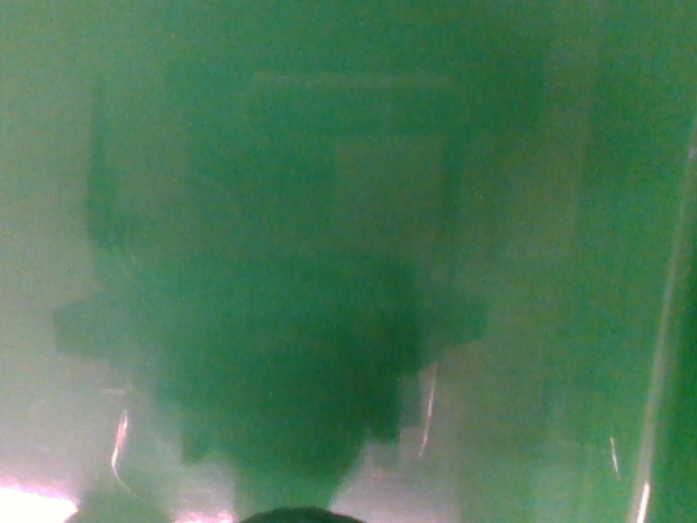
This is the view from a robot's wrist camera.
The scene depth at the point at x=257, y=234 is 164 mm.
In this image, the depth of the point at x=366, y=269 is roughly 166 mm.
The point at x=180, y=289 has a depth from the camera of 165 mm.
The point at x=263, y=116 is at a depth of 160 mm.
